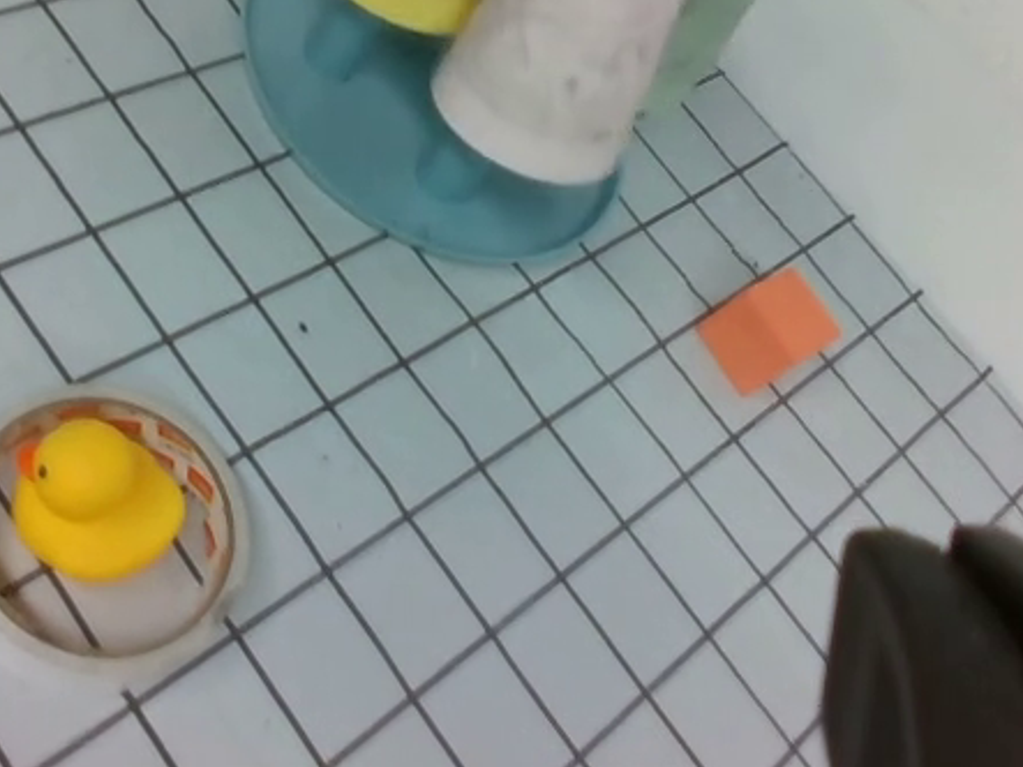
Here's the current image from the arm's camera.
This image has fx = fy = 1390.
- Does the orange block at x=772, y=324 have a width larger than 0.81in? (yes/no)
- Yes.
